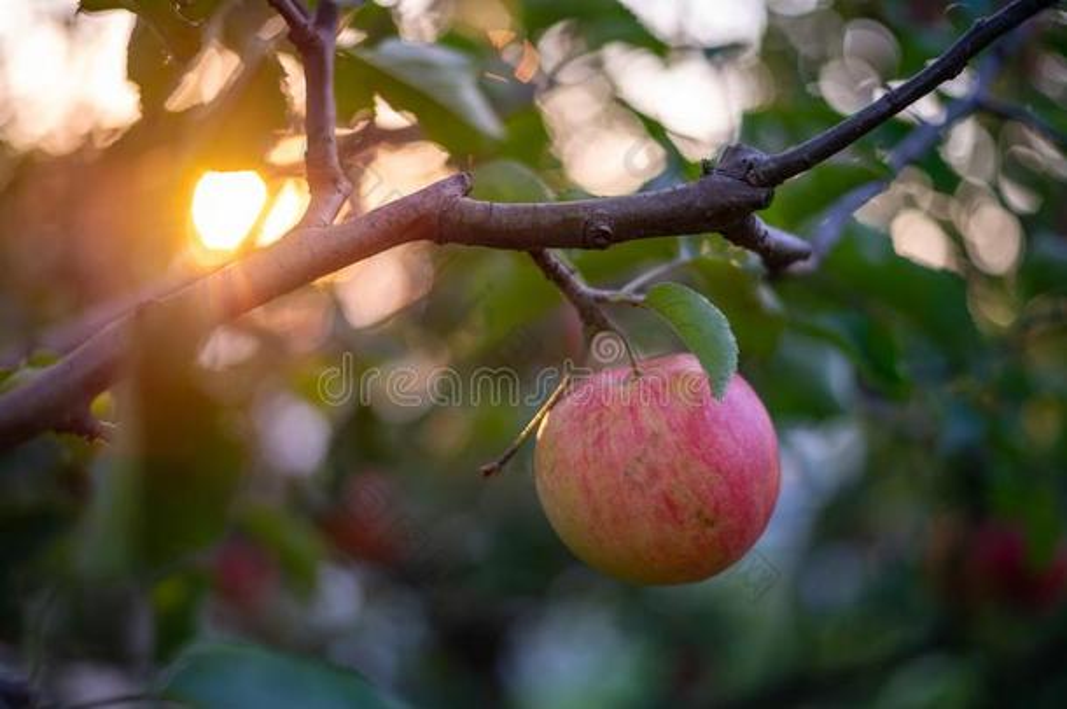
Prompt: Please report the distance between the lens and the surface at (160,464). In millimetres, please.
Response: The depth is 362 mm.

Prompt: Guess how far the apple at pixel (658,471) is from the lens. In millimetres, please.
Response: Estimated at 496 mm.

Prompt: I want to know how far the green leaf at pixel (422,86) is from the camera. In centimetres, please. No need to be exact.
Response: Maybe 55 cm.

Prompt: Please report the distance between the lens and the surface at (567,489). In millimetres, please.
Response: Close to 507 mm.

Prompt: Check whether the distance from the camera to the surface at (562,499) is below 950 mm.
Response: Yes.

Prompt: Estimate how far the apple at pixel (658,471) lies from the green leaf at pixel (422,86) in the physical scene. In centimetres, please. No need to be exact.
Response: They're about 16 cm apart.

